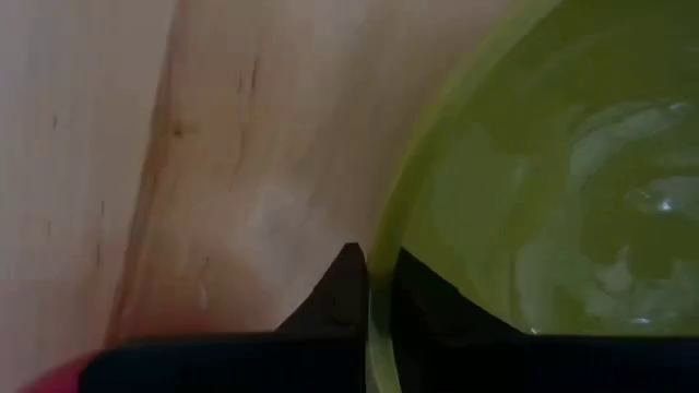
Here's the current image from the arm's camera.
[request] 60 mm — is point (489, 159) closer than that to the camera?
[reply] nope
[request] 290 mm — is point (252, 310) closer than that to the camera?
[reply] yep
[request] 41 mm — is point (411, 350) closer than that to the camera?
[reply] nope
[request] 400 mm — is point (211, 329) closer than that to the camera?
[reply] yep
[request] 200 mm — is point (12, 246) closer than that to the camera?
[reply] yep
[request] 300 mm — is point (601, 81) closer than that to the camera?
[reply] yep
